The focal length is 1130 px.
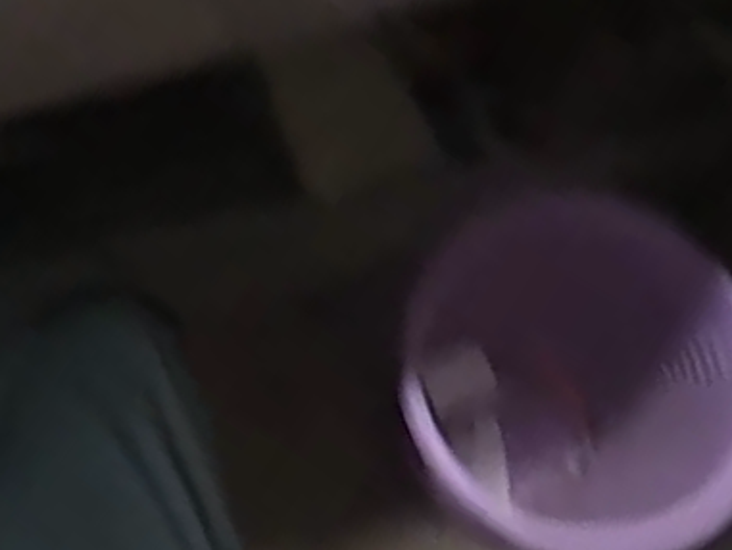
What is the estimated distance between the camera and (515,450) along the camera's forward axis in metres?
1.112

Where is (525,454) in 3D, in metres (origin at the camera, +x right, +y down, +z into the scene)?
(0.151, 0.173, 1.110)

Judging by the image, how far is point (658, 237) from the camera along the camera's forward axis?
102.2 cm

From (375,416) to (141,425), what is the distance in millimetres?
522

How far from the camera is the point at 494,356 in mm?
1090

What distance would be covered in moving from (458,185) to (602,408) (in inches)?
10.75

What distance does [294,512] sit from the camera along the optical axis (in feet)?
3.333

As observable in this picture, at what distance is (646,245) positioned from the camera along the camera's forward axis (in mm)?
1030

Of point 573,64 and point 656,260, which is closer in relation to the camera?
point 573,64

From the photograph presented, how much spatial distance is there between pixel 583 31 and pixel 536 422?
1.254 ft

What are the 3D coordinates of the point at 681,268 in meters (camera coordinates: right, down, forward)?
(0.273, -0.006, 1.029)

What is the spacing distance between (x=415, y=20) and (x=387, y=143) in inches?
4.12

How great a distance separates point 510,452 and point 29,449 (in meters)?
0.678

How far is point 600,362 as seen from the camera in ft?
3.520

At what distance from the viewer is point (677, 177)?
97.6 cm

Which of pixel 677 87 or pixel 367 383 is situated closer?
pixel 677 87

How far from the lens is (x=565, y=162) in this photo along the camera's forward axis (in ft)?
3.044

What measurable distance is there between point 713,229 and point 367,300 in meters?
0.300

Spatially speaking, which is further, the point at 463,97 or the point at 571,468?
the point at 571,468

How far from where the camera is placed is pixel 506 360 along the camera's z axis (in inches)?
42.98

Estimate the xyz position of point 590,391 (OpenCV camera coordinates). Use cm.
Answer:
(20.7, 10.9, 108.4)
